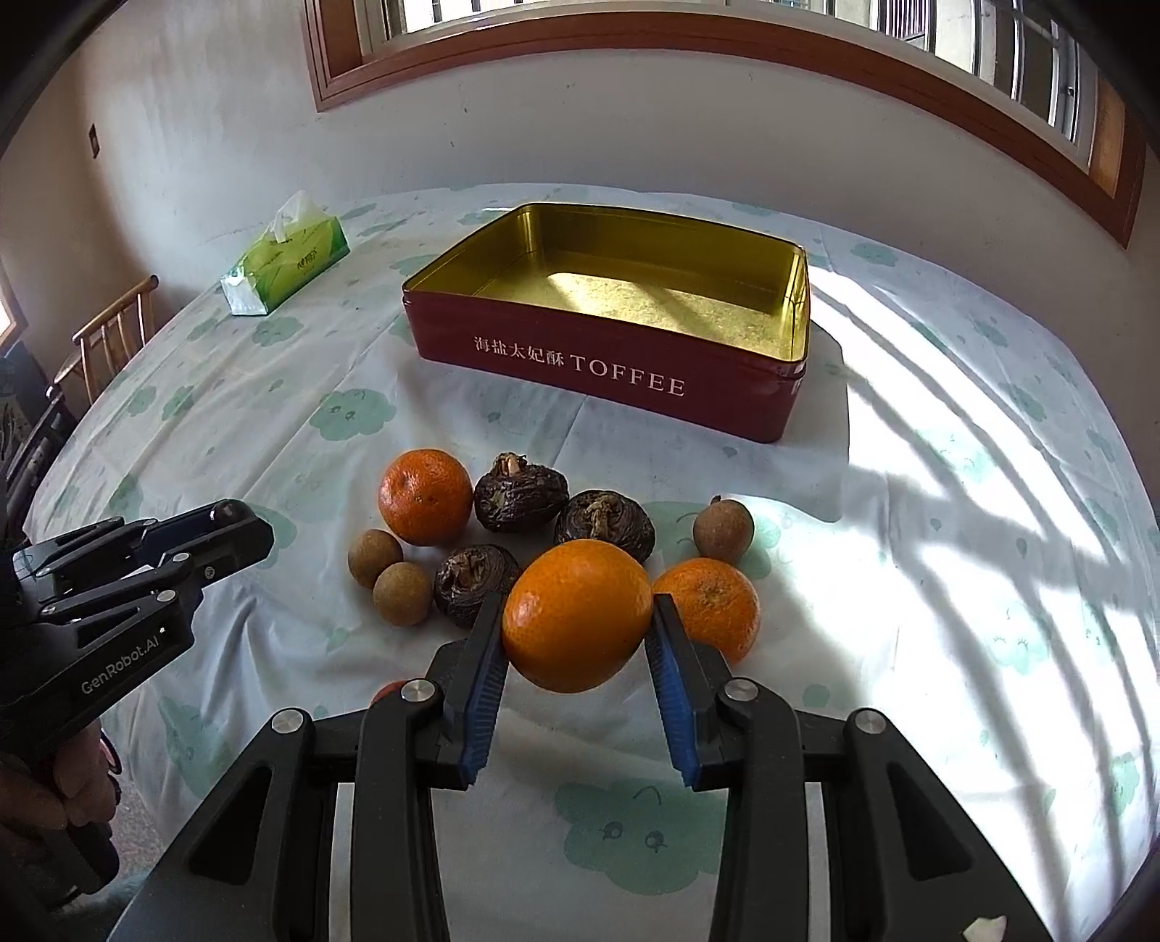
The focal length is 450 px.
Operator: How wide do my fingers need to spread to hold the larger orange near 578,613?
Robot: 3.3 cm
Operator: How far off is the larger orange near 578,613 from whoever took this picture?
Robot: 9.7 cm
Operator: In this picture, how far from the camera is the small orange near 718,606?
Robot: 13.5 cm
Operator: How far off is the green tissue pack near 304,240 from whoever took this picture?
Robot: 36.0 cm
